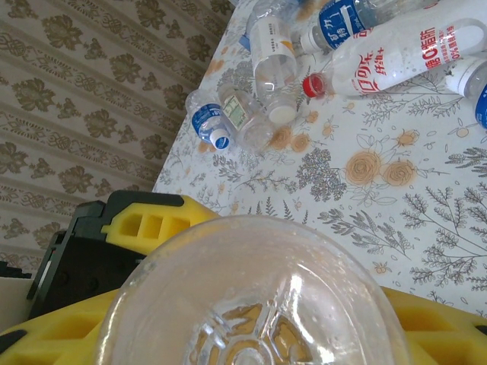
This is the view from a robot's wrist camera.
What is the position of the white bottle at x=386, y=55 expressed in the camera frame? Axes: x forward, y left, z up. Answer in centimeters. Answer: (30.6, -14.6, 13.2)
